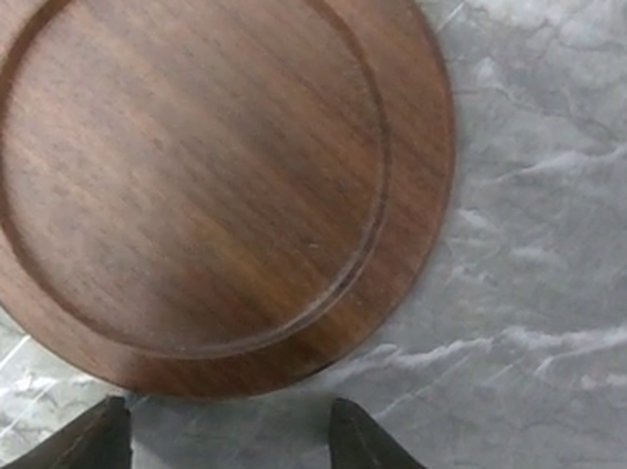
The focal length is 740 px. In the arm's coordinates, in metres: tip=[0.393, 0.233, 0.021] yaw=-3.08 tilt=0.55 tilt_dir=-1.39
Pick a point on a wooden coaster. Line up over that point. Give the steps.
Wooden coaster: pixel (196, 121)
Where the gripper would land: (230, 413)
Offset right in the picture ≈ -0.004 m
Offset up in the picture ≈ 0.057 m
Picture right, in the arm's axes = (cos(yaw), sin(yaw)) = (cos(-3.08), sin(-3.08)) = (-0.998, -0.062)
Picture up, in the arm's axes = (-sin(yaw), cos(yaw)) = (0.062, -0.998)
Move = offset right · picture right + offset up · picture up = -0.004 · (-0.998, -0.062) + 0.057 · (0.062, -0.998) = (0.008, -0.057) m
New position = tip + move = (0.393, 0.233) + (0.008, -0.057) = (0.401, 0.176) m
Distance to move = √(0.008² + (-0.057)²) = 0.058 m
Lined up already (within 0.02 m)? 0.058 ≥ 0.02, so no
